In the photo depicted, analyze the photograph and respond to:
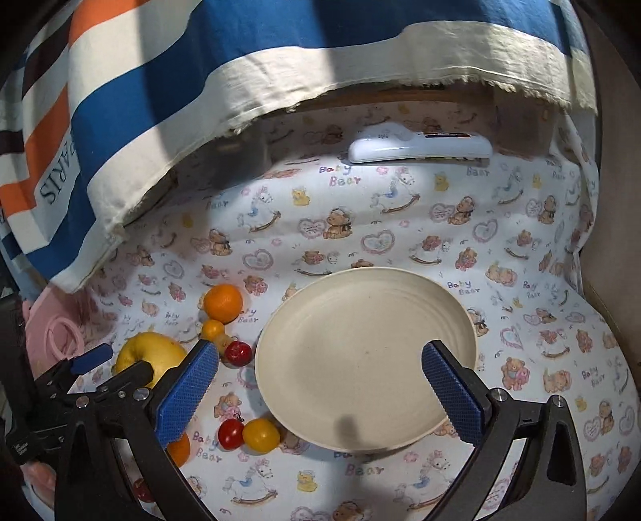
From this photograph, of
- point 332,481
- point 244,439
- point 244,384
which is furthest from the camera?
point 244,384

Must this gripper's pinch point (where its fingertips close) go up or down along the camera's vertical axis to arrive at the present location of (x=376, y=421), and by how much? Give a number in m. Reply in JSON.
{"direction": "down", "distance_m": 0.079}

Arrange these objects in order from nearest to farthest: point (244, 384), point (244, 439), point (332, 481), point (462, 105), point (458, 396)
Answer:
point (458, 396), point (332, 481), point (244, 439), point (244, 384), point (462, 105)

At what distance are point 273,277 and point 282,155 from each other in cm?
15.8

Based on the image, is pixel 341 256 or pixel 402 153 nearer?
pixel 402 153

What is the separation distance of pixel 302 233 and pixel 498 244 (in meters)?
0.237

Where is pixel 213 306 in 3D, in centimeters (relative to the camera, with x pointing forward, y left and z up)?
(26.9, 12.7, -4.2)

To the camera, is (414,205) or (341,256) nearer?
(414,205)

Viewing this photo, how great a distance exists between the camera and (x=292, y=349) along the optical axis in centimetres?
23.2

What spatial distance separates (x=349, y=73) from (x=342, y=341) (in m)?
0.268

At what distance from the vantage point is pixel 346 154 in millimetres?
247

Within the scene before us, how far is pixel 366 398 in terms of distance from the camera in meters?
0.179

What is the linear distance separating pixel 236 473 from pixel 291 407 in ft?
0.258

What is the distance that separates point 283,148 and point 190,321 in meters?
0.269

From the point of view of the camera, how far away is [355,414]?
0.169m

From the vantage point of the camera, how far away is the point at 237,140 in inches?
8.65

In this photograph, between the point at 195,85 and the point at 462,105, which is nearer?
the point at 195,85

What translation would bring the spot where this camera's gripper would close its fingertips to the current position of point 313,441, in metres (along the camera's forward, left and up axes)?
(0.007, 0.006, -0.078)

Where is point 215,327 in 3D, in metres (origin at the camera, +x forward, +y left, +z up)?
(0.256, 0.119, -0.064)

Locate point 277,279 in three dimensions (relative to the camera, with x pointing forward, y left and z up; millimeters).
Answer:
(298, 53, -12)

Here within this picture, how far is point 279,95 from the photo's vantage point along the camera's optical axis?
131 millimetres

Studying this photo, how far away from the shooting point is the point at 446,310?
0.717 feet

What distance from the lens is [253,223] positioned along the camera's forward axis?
0.239 m

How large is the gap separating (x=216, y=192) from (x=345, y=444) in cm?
26.7

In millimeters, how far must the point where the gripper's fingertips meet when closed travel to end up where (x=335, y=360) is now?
97

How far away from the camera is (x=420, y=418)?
0.481ft

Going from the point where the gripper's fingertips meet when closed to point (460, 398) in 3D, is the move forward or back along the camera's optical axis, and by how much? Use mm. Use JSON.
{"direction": "back", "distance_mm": 62}
